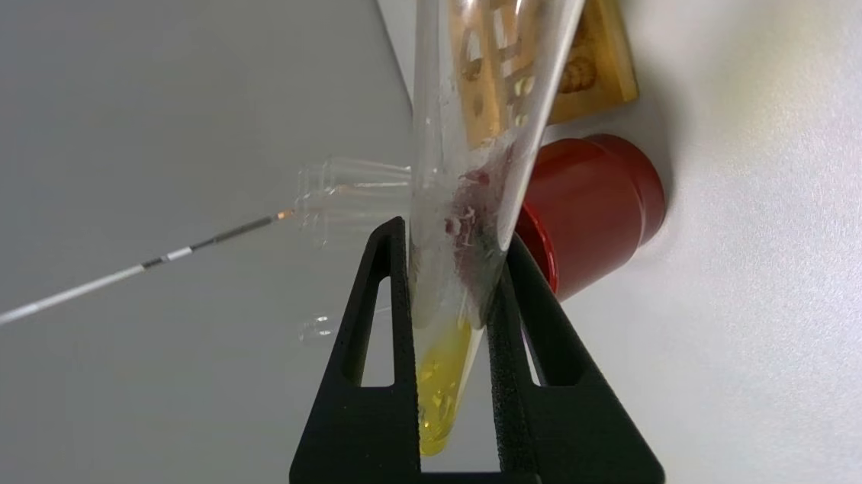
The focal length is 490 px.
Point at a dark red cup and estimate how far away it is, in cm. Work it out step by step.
Location: (592, 215)
Edge pixels: (551, 144), (624, 263)
Size in the image = sqrt((624 - 551)**2 + (263 - 144)**2) = 140 px
True size ~ 7.2 cm
Distance = focal length * true size / size in the image = 490 * 7.2 / 140 = 25.2 cm
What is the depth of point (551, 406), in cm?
7.6
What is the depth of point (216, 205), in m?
0.38
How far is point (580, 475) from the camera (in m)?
0.07
